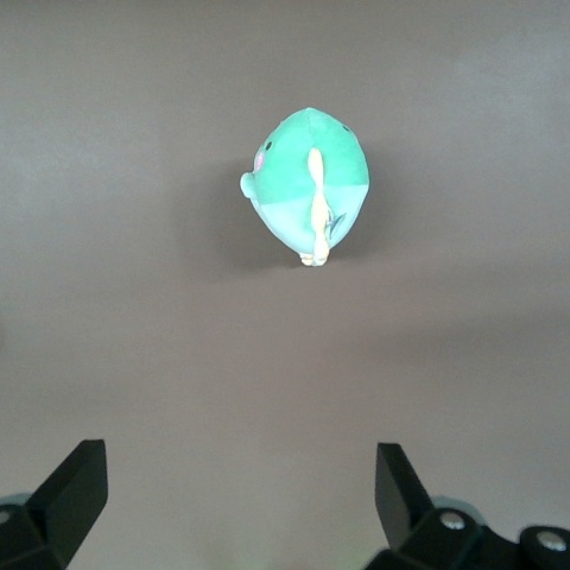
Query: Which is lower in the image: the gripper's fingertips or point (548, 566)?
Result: Point (548, 566)
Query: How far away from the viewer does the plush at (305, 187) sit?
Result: Approx. 38.2 cm
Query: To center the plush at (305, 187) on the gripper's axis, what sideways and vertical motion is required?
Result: 3.8 cm to the right; 11.6 cm up
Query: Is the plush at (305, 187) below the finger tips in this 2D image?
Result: No
